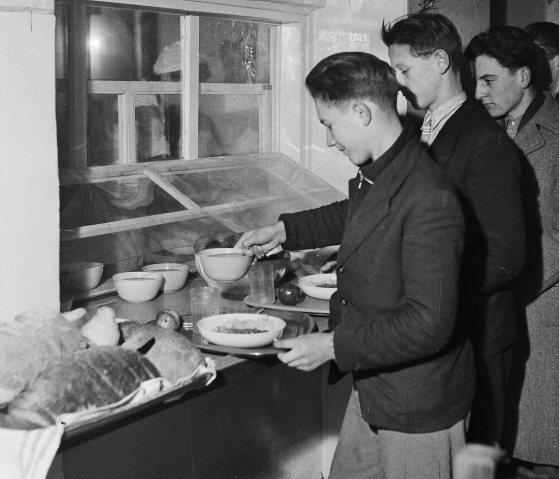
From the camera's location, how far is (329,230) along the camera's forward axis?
2476 mm

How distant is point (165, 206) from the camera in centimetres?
292

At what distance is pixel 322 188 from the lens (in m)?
3.51

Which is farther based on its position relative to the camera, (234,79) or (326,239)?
(234,79)

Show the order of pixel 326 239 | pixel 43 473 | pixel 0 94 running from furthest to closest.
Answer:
pixel 326 239 → pixel 0 94 → pixel 43 473

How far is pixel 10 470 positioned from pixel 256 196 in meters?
1.82

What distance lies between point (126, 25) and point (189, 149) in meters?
0.57

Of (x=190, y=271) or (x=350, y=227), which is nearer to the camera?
(x=350, y=227)

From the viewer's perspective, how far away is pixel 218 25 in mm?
3309

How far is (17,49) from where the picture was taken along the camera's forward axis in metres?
2.05

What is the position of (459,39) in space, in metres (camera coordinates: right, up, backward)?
(0.53, 0.59, -2.38)

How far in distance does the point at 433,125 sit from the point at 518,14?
3298 mm

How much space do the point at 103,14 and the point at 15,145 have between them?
3.08 ft

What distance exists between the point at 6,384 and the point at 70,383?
0.42 ft

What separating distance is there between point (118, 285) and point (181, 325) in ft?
1.20

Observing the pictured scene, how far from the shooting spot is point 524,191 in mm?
2767

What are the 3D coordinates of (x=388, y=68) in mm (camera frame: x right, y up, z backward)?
(244, 384, -1824)

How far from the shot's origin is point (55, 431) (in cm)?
164

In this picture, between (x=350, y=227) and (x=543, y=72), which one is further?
(x=543, y=72)

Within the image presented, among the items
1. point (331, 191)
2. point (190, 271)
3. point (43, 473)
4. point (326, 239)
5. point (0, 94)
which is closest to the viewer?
point (43, 473)

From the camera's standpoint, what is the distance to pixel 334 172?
3632mm

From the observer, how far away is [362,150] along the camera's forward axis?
1869mm

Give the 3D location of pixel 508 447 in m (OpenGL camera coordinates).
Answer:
(0.81, -0.74, -2.92)
